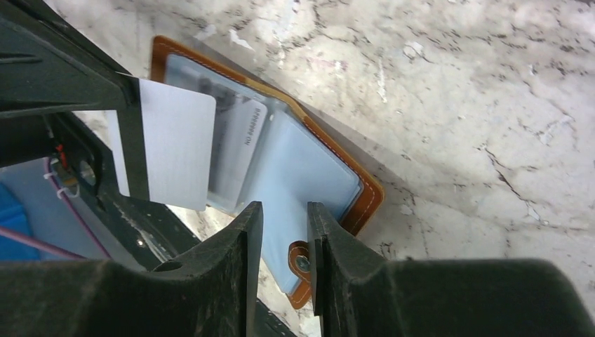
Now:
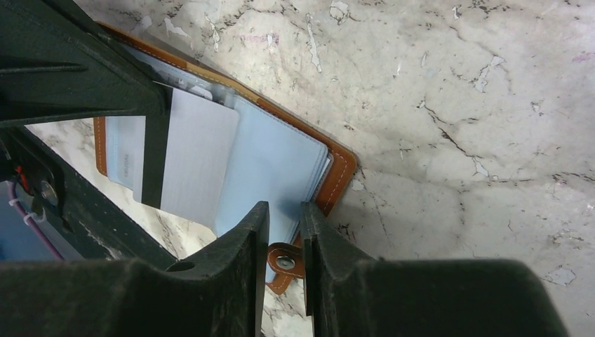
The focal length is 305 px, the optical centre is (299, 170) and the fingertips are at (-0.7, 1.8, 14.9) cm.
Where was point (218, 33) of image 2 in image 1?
[284, 51]
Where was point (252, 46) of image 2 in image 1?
[318, 69]
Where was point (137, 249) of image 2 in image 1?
[170, 236]
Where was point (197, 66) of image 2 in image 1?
[253, 80]
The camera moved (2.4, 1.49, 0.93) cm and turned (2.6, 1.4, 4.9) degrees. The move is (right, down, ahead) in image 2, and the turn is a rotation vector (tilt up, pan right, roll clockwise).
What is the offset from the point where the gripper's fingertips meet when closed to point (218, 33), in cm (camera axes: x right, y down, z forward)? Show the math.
Same point in image 1: (284, 51)
Lens distortion: small
Corrected for the turn = (284, 51) rotated by (-2.6, -1.4, -4.9) degrees = (267, 68)
Shift in x = 267 - 218 = 49 px
Pixels from centre = 267 - 299 = -32 px
Depth = (focal length * move right - pixels from centre * move ahead) / shift = (305 * 2.4 - (-32) * 0.93) / 49 = (732 - (-29.76)) / 49 = 761.76 / 49 = 15.5 cm
Right of the camera = (x - centre x) * depth / focal length = (218 - 299) * 15.5 / 305 = -4.1 cm
Down from the camera = (y - centre y) * depth / focal length = (33 - 170) * 15.5 / 305 = -7.0 cm
From the fingertips = (right, down, depth) - fingertips = (-4.1, -7.0, 15.5) - (-0.7, 1.8, 14.9) = (-3.4, -8.8, 0.6) cm
If I closed now, would that point be between the fingertips? no
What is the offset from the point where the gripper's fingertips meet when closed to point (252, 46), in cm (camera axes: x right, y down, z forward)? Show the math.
Same point in image 1: (318, 69)
Lens distortion: small
Corrected for the turn = (318, 69) rotated by (-2.6, -1.4, -4.9) degrees = (302, 83)
Shift in x = 302 - 252 = 50 px
Pixels from centre = 302 - 299 = 3 px
Depth = (focal length * move right - pixels from centre * move ahead) / shift = (305 * 2.4 - 3 * 0.93) / 50 = (732 - 2.79) / 50 = 729.21 / 50 = 14.6 cm
Right of the camera = (x - centre x) * depth / focal length = (252 - 299) * 14.6 / 305 = -2.2 cm
Down from the camera = (y - centre y) * depth / focal length = (46 - 170) * 14.6 / 305 = -5.9 cm
From the fingertips = (right, down, depth) - fingertips = (-2.2, -5.9, 14.6) - (-0.7, 1.8, 14.9) = (-1.5, -7.7, -0.3) cm
If I closed now, would that point be between the fingertips? no
